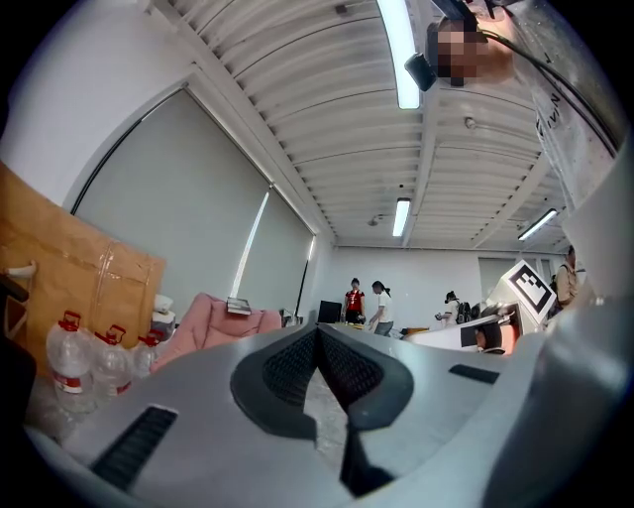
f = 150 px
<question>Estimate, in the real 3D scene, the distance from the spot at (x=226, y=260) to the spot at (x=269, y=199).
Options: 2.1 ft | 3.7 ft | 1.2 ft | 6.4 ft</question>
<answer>3.7 ft</answer>
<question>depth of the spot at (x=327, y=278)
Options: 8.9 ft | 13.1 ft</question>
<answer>13.1 ft</answer>
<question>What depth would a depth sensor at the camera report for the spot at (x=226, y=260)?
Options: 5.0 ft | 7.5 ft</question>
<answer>5.0 ft</answer>
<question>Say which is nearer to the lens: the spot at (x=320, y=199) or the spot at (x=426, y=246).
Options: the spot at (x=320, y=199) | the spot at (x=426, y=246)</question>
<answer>the spot at (x=320, y=199)</answer>
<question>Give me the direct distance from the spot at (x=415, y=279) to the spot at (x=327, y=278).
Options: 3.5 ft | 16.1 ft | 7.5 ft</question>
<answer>7.5 ft</answer>
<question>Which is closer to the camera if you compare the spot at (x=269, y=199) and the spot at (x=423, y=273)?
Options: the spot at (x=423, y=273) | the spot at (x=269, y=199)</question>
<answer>the spot at (x=269, y=199)</answer>
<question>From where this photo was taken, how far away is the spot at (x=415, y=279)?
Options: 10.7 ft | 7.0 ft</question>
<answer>10.7 ft</answer>
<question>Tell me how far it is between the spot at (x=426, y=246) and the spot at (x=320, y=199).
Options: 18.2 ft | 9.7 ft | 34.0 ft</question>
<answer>9.7 ft</answer>
